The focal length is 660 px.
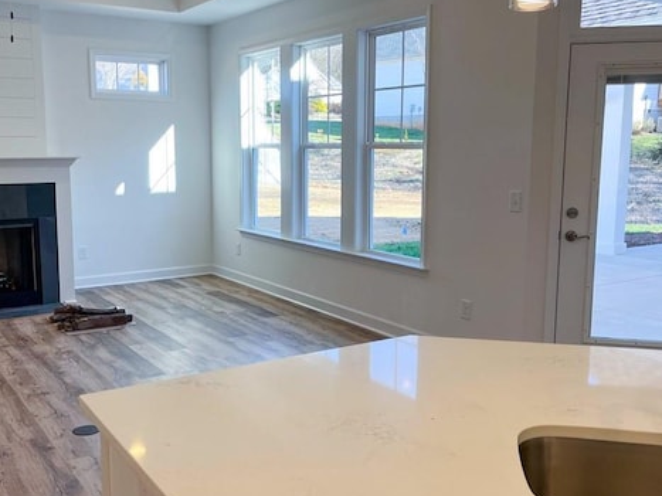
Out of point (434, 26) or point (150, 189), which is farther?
point (150, 189)

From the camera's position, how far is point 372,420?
133 centimetres

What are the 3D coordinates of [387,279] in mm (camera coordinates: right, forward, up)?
(422, 4994, -238)

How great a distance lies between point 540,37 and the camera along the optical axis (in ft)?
12.3

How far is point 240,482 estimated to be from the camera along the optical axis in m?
1.08

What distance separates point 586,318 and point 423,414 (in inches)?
113

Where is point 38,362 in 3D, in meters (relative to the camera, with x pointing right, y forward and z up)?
(-1.96, 4.35, -0.77)

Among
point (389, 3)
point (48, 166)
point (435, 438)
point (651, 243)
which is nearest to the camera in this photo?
point (435, 438)

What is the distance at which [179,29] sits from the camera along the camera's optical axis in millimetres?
6745

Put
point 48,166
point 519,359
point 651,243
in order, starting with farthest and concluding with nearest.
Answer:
1. point 48,166
2. point 651,243
3. point 519,359

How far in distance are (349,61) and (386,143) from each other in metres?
0.72

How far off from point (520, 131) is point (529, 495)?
10.3 feet

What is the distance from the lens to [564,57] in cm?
376

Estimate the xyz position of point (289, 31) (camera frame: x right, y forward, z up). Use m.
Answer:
(-0.36, 5.73, 1.88)

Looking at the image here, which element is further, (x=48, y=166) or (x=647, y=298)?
(x=48, y=166)

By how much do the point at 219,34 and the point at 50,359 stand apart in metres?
3.86

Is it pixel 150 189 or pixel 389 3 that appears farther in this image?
pixel 150 189

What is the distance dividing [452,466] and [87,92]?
604 centimetres

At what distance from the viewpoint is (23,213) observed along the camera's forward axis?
5716 millimetres

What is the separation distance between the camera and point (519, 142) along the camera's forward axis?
12.9 feet

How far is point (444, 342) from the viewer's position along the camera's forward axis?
1879 millimetres

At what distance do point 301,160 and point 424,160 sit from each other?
1.64 meters

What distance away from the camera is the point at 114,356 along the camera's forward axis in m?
4.47
